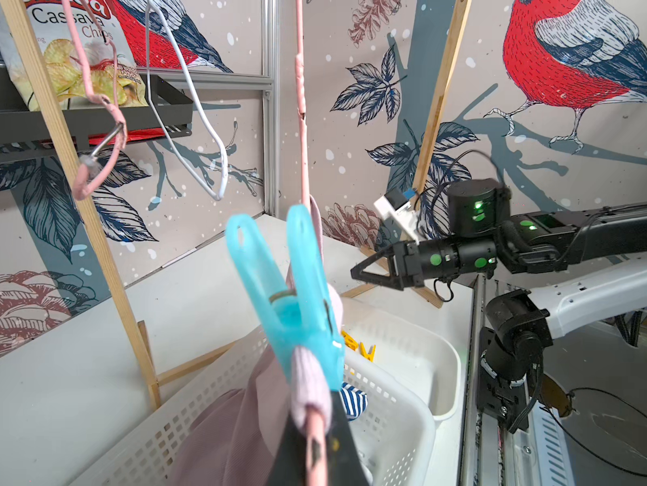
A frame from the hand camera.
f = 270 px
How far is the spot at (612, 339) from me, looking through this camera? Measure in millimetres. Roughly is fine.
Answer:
636 mm
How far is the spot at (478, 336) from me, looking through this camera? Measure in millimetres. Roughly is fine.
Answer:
607 mm
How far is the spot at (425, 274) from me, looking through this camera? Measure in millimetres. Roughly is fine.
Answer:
404 mm
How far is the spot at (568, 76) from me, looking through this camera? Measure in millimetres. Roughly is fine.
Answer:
569 mm
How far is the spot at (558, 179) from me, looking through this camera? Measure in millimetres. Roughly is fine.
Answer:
641 mm
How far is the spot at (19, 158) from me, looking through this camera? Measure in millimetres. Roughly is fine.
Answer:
325 mm
